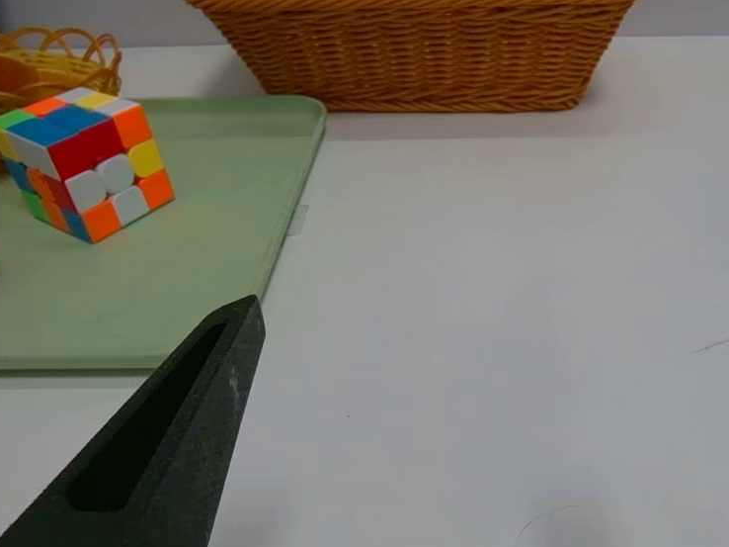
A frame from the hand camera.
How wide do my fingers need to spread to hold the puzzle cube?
73 mm
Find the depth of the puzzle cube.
307 mm
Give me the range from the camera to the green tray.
296 mm
